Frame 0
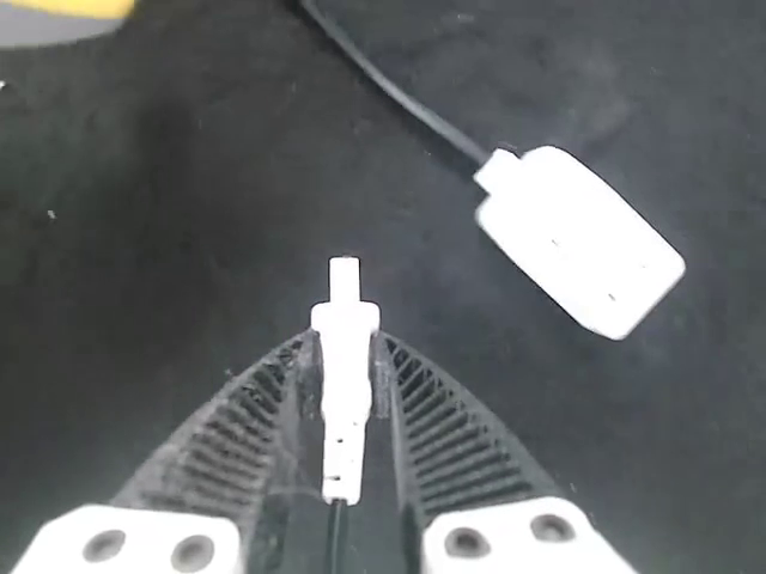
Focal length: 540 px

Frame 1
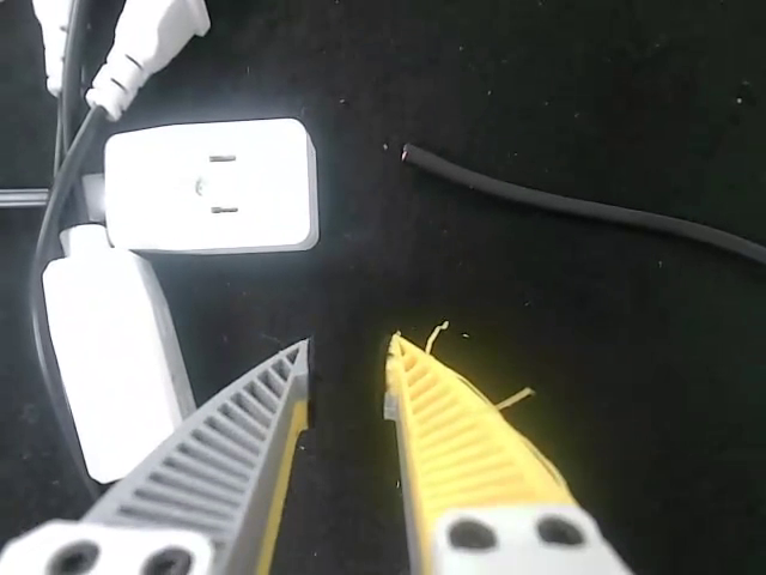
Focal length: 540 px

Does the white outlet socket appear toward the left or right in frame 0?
right
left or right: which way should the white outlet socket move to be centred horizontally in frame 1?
right
